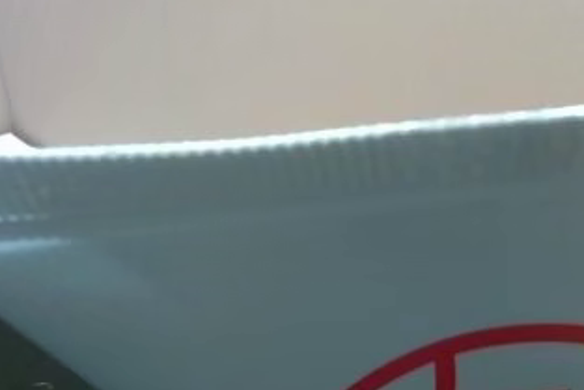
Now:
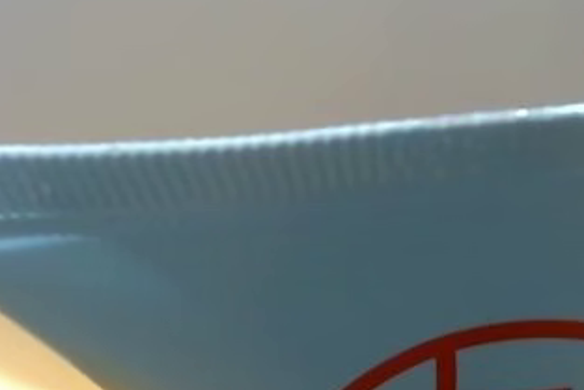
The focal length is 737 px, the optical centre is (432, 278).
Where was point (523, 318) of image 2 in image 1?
on the gripper
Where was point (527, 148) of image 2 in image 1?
on the gripper
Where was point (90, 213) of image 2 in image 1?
on the gripper
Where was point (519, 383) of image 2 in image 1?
on the gripper
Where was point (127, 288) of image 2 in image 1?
on the gripper
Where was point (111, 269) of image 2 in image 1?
on the gripper
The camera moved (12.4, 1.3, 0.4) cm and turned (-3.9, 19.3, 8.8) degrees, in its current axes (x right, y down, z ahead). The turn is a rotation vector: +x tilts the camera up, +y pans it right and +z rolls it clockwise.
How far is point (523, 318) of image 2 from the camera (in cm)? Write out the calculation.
Same point in image 1: it moves with the camera, so can't triangulate
Depth by eye ≈ 5.6 cm
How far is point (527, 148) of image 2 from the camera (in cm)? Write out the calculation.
Same point in image 1: it moves with the camera, so can't triangulate
Depth by eye ≈ 4.3 cm
